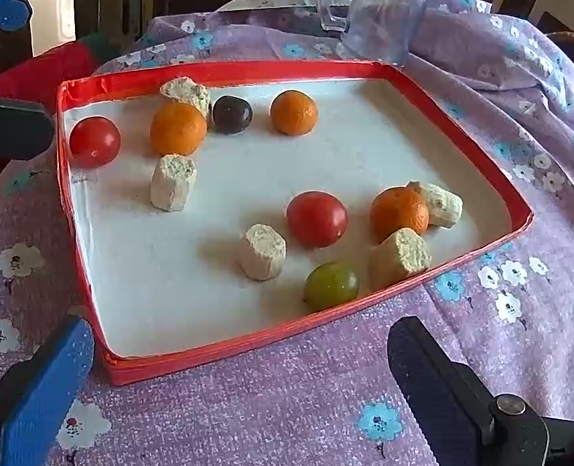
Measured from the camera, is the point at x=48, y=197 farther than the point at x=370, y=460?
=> yes
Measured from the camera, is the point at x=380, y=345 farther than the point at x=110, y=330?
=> yes
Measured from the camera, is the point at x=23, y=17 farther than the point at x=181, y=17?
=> no
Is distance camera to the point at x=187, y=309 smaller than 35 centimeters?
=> yes
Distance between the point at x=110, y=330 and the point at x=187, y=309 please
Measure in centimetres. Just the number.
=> 3.9
